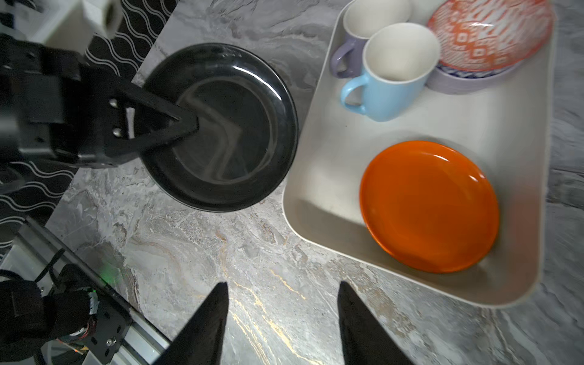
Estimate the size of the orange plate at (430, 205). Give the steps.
Real size ~ 14.8 cm
Edge pixels: (394, 258), (465, 156)
Size in the image = sqrt((465 - 394)**2 + (258 - 156)**2) = 124 px
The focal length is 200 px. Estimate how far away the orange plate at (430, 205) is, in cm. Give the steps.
Depth = focal length * real size / size in the image = 200 * 14.8 / 124 = 23.9 cm
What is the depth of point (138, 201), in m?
0.42
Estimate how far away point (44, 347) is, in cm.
36.8
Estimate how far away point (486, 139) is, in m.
0.29
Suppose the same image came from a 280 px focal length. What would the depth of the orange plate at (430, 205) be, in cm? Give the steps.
Depth = focal length * real size / size in the image = 280 * 14.8 / 124 = 33.4 cm
